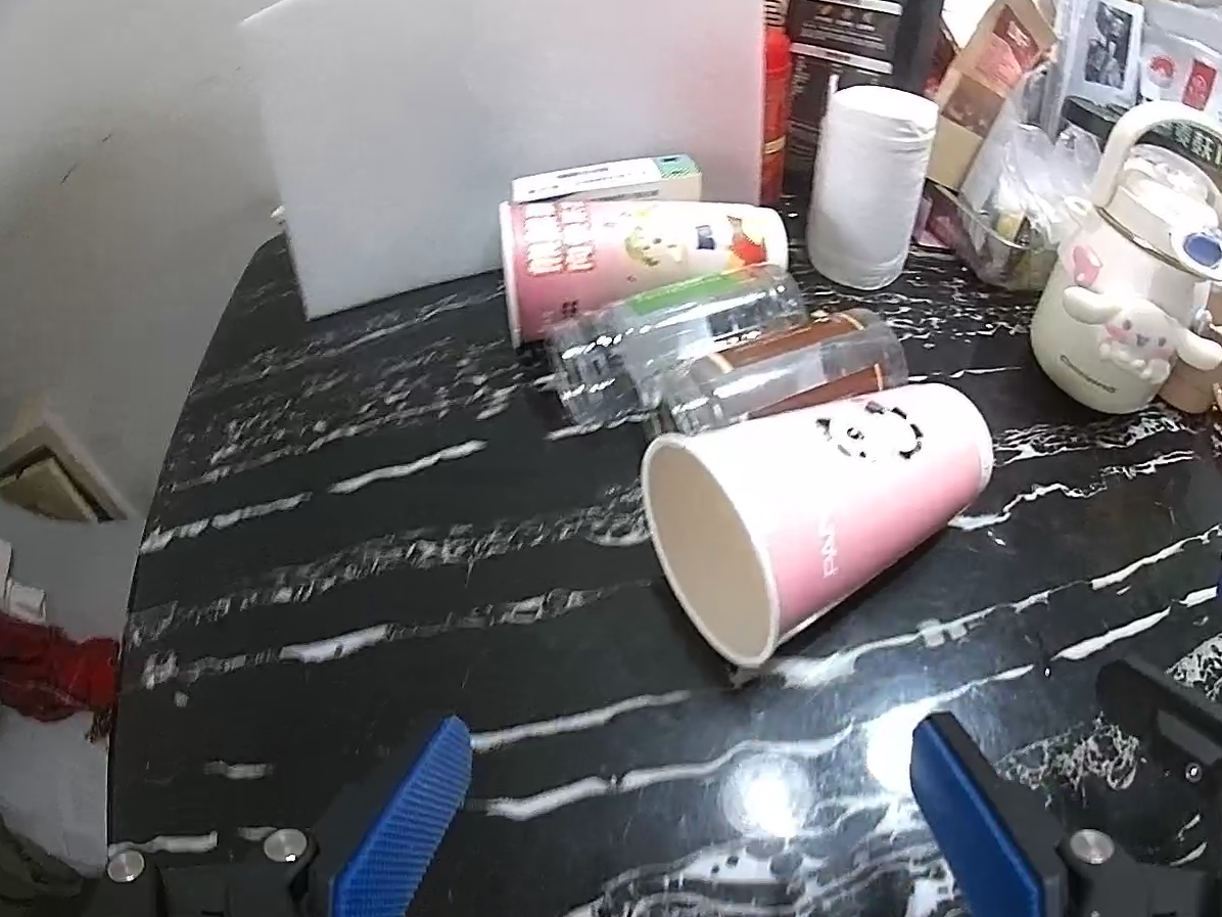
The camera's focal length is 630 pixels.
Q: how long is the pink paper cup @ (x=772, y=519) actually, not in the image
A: 5.6 in
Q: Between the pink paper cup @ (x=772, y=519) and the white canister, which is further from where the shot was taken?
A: the white canister
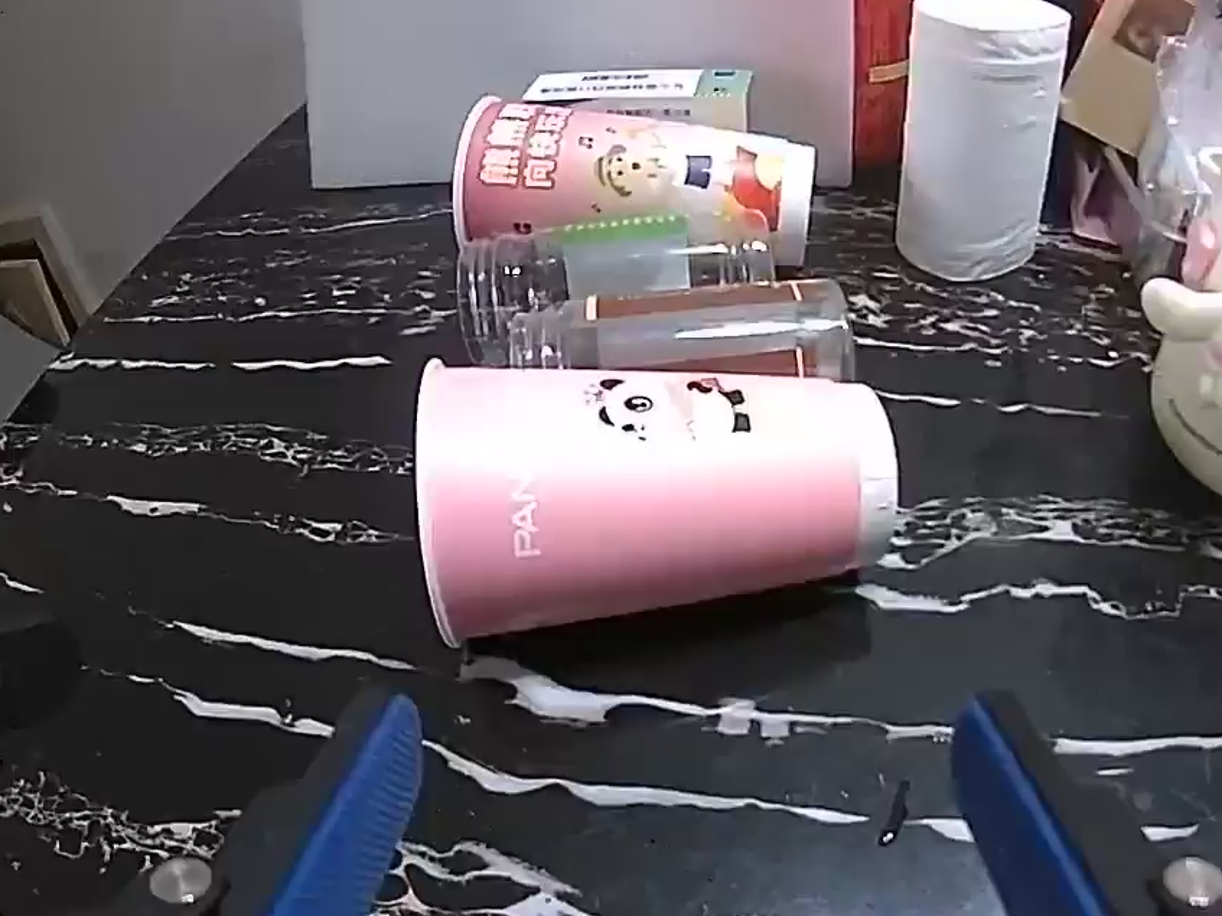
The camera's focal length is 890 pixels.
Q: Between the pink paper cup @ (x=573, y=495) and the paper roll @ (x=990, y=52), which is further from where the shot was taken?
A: the paper roll
